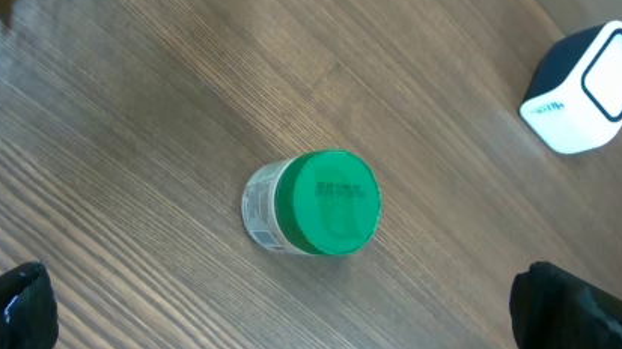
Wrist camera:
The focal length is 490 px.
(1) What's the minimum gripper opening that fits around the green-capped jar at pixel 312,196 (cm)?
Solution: ~6.1 cm.
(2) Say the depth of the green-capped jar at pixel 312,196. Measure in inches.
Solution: ~11.6 in.
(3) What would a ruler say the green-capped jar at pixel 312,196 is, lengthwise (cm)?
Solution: ~9.7 cm.
